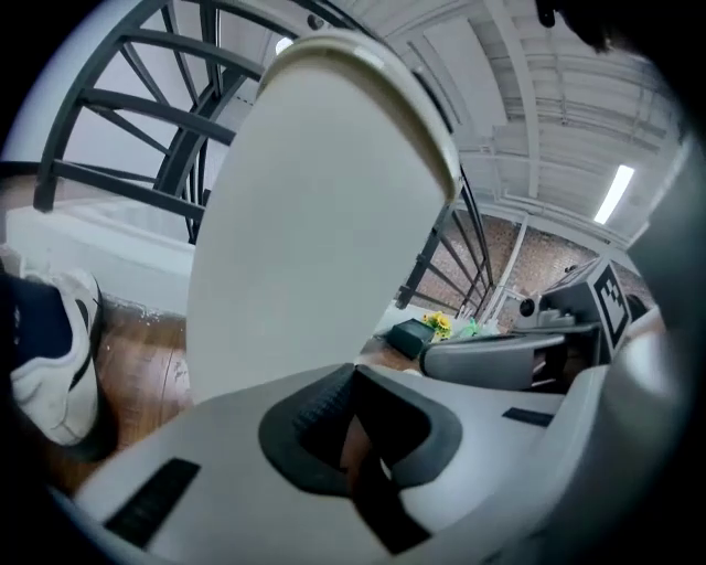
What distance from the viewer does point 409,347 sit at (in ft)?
2.275

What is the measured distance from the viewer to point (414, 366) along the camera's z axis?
2.089 feet

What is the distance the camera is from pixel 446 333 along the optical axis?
3.305 feet

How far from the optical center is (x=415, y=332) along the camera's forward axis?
0.720 meters

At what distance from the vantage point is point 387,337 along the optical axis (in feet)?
2.447

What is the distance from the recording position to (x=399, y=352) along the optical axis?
714mm
